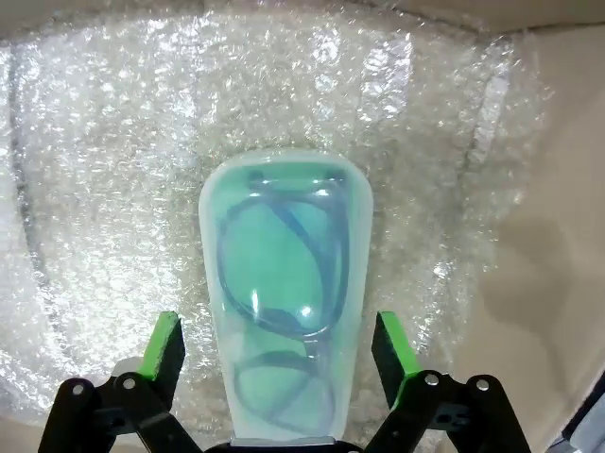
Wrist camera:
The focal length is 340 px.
The bubble wrap at pixel (104, 142) to the spot at pixel (422, 303), how far, in cm?
Answer: 16.5 centimeters.
The spot at pixel (408, 63) to the spot at pixel (247, 230), how far, in cm?
Answer: 9.3 centimeters.
The spot at pixel (203, 413) to the spot at pixel (192, 154), how far, in cm?
Answer: 15.3 centimeters.
The spot at pixel (75, 304) to the spot at pixel (509, 105), how far, in cm?
Answer: 22.2 centimeters.
